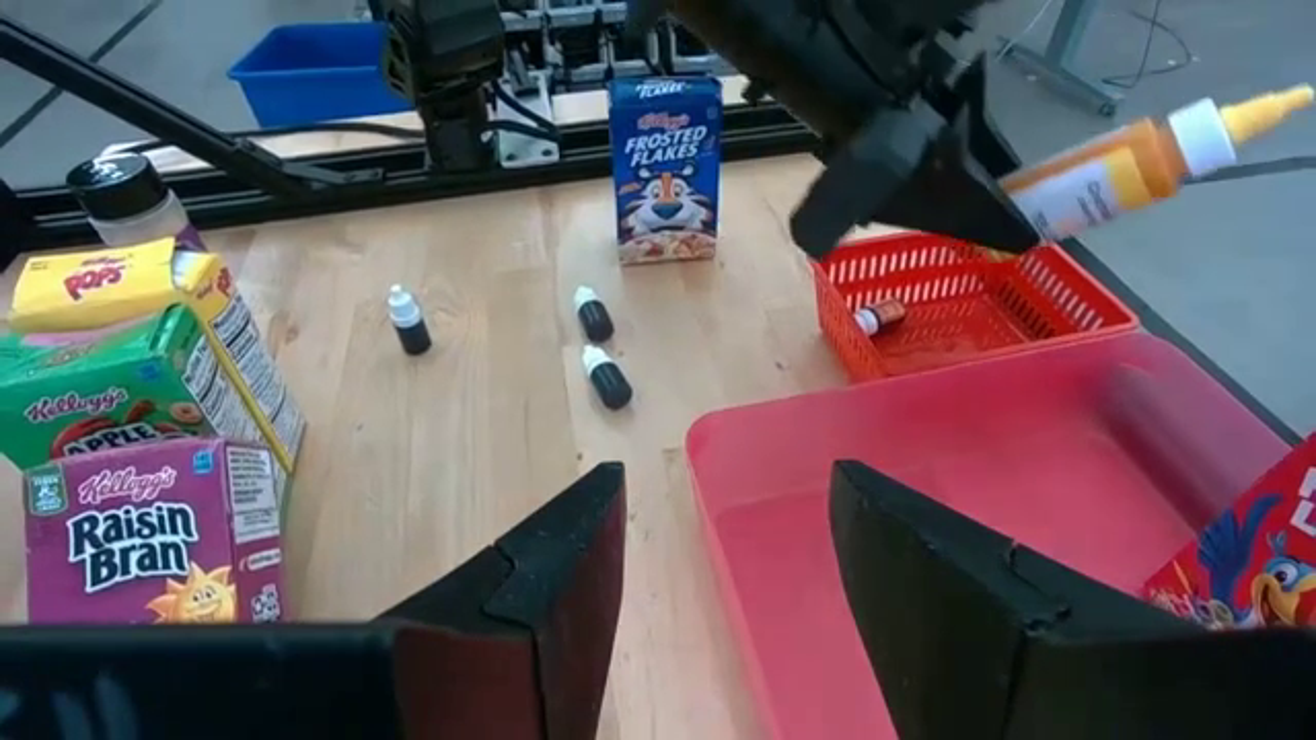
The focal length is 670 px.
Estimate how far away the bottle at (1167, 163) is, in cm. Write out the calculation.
Actual size ≈ 2.9 cm
Opposite edges: (1150, 120), (1178, 189)
Apparent size = √((1178 − 1150)² + (189 − 120)²) = 74 px
Distance = focal length × actual size ÷ apparent size = 670 × 2.9 ÷ 74 = 26.3 cm
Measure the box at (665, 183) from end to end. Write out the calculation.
Actual size ≈ 12.6 cm
Opposite edges: (665, 79), (665, 260)
Apparent size = 260 − 79 = 181 px
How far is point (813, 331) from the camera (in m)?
0.442
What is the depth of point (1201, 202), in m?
2.033
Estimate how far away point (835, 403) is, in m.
0.316
